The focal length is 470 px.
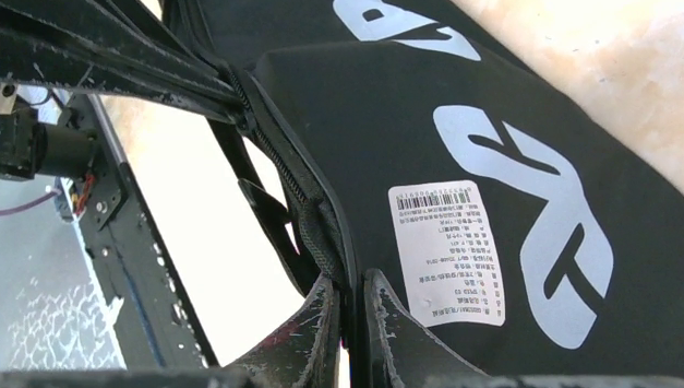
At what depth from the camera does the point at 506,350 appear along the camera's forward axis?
150 mm

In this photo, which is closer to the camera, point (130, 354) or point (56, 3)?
point (56, 3)

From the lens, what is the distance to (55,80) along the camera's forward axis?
0.15 m

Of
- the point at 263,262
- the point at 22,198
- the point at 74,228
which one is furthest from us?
the point at 22,198

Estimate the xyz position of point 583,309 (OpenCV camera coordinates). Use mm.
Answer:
(95, 45, 178)

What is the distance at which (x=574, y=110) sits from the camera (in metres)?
0.27

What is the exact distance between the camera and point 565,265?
0.604 feet

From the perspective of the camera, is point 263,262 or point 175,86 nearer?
point 175,86

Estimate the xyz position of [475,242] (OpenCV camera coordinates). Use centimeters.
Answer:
(4.7, 1.7, 16.5)

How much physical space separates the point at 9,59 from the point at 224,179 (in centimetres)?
33.3

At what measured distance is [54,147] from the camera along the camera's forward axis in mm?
569

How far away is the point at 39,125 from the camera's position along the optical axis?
1.851 feet

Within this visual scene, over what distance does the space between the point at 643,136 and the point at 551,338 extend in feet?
0.53

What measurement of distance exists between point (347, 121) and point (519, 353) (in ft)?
0.35

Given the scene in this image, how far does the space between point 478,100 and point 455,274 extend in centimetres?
10.1

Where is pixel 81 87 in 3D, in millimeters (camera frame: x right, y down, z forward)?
(-82, -33, 154)

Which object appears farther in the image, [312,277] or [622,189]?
[622,189]

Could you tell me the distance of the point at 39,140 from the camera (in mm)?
558

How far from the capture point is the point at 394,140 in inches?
7.45

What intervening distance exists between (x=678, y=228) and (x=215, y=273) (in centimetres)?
38.5

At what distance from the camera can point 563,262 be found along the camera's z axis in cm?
18.3

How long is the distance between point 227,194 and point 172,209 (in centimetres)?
8.9

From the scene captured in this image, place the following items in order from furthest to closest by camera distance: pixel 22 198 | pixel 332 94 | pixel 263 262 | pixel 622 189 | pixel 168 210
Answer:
1. pixel 22 198
2. pixel 168 210
3. pixel 263 262
4. pixel 622 189
5. pixel 332 94
